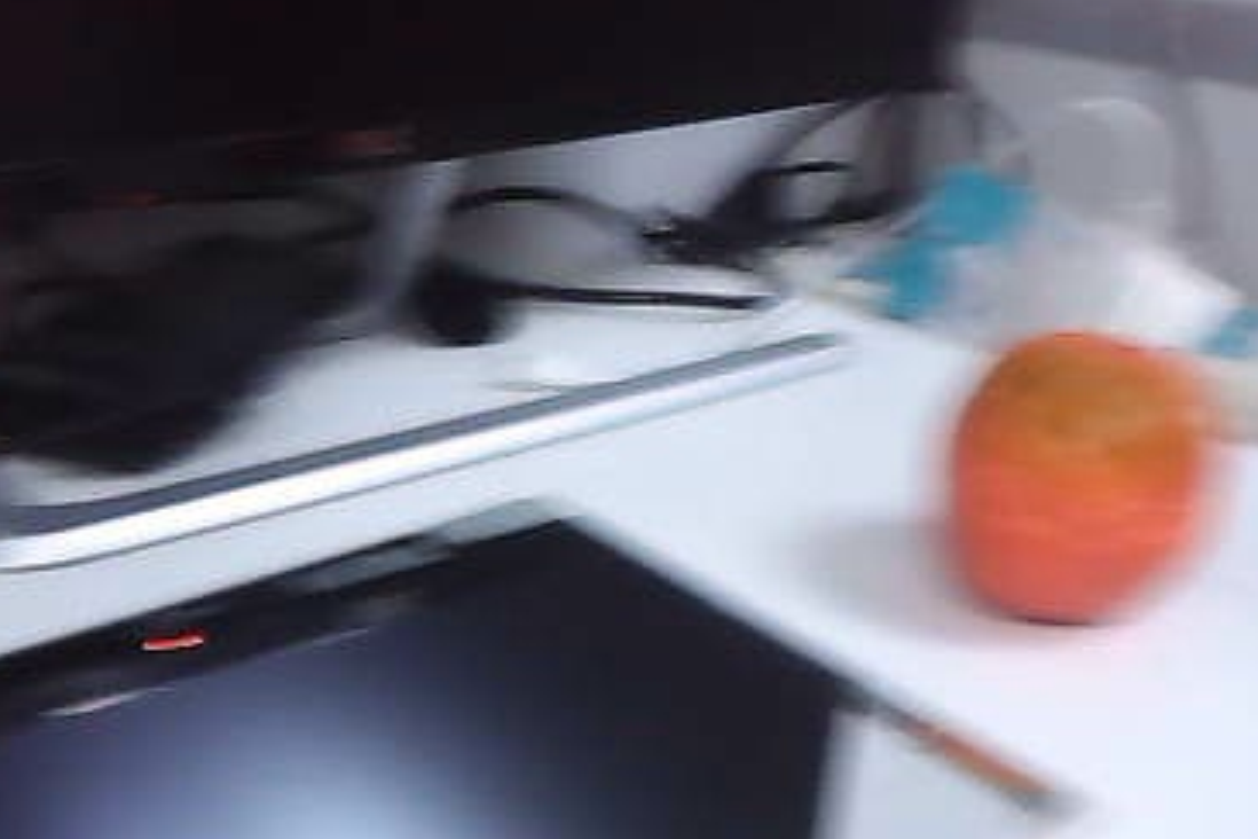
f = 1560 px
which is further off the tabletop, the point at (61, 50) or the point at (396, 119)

point at (61, 50)

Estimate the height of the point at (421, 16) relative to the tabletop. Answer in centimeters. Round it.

13

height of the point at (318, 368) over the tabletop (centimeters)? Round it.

0

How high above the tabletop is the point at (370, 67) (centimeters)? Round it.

11

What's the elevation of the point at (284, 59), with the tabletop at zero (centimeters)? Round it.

12

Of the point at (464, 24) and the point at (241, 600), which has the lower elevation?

point at (241, 600)

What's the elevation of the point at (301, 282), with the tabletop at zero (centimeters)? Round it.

3

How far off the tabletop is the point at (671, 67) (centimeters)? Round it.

10

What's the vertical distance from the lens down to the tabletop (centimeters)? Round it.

20

